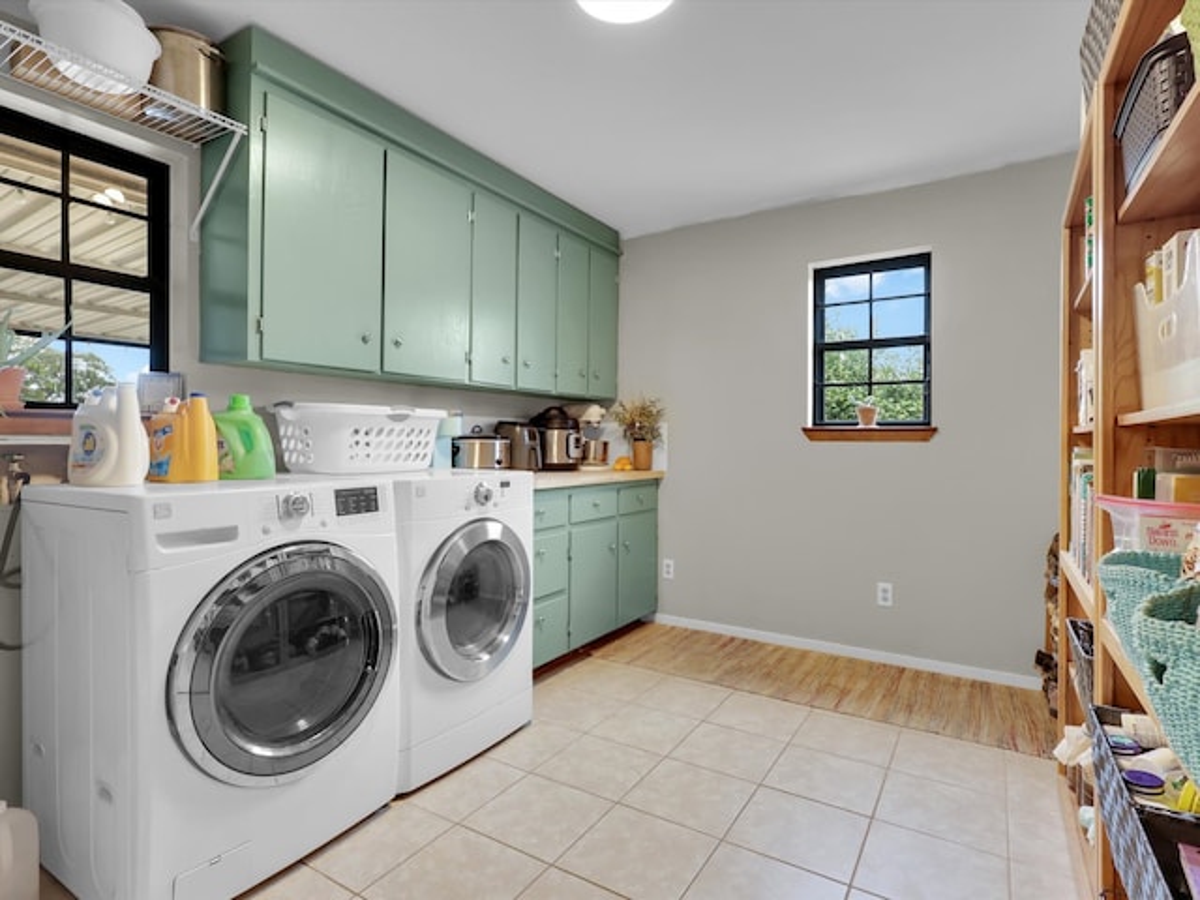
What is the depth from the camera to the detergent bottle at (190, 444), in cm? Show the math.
Opposite edges: (195, 394), (194, 483)
True size across the view ≈ 24.4 cm
Size in pixels = √((195 - 194)² + (483 - 394)²) = 89 px
Focal length ≈ 630 px
Depth = focal length × true size / size in pixels = 630 × 24.4 / 89 = 172.7 cm
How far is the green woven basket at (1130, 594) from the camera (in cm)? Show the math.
Opposite edges: (1136, 550), (1136, 660)
True size across the view ≈ 14.3 cm
Size in pixels = 660 - 550 = 110 px
Depth = focal length × true size / size in pixels = 630 × 14.3 / 110 = 81.9 cm
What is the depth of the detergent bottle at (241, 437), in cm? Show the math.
Opposite edges: (240, 394), (248, 480)
True size across the view ≈ 25.7 cm
Size in pixels = √((248 - 240)² + (480 - 394)²) = 86 px
Depth = focal length × true size / size in pixels = 630 × 25.7 / 86 = 188.3 cm
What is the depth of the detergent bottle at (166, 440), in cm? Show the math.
Opposite edges: (166, 399), (158, 482)
True size across the view ≈ 23.1 cm
Size in pixels = √((166 - 158)² + (482 - 399)²) = 83 px
Depth = focal length × true size / size in pixels = 630 × 23.1 / 83 = 175.3 cm
